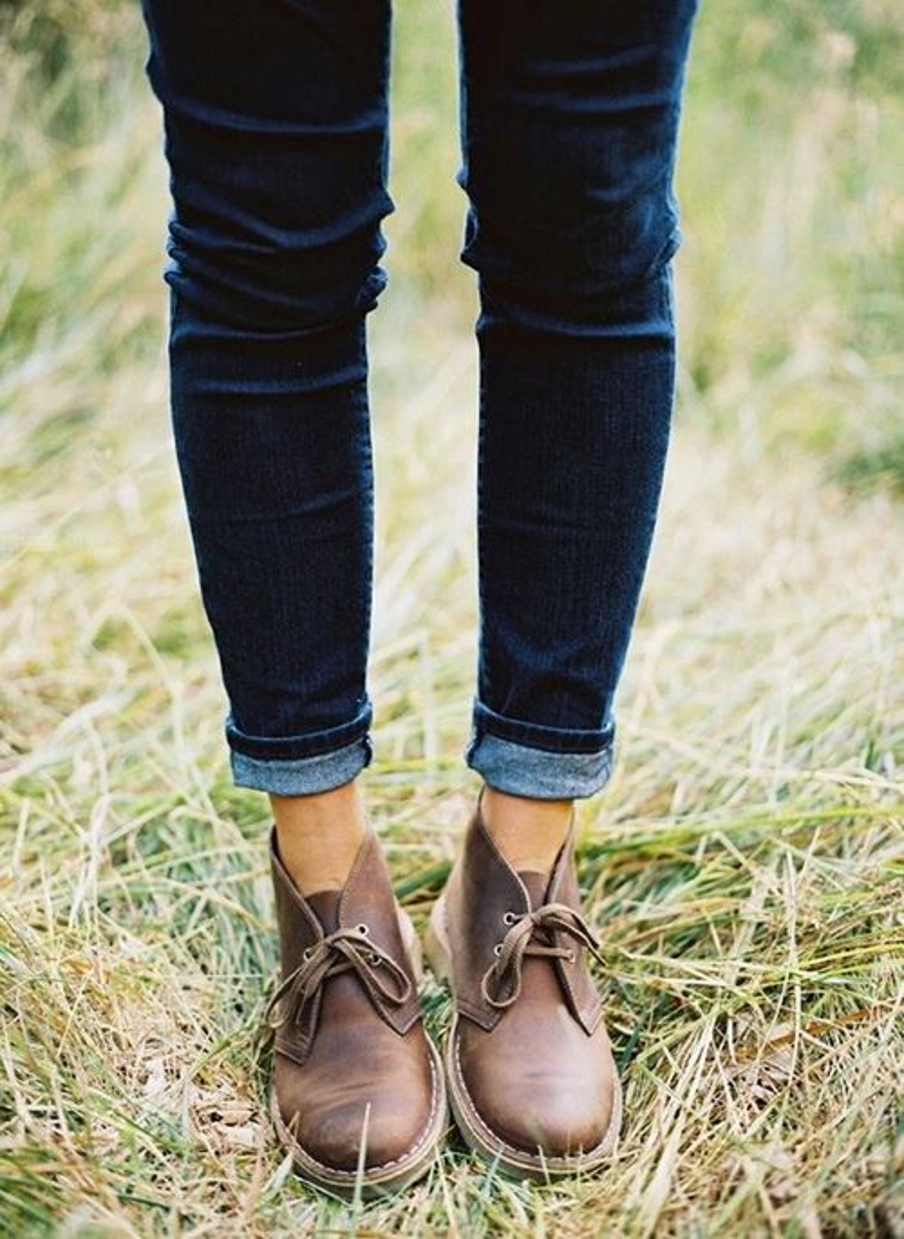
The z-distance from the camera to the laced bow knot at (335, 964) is 124.5cm.
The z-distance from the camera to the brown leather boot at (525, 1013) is 124.0cm.
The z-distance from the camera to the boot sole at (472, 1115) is 122.7cm.
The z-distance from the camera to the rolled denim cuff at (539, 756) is 124.5cm.
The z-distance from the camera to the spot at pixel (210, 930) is 141.8cm.
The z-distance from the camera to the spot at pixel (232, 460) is 116.4cm.
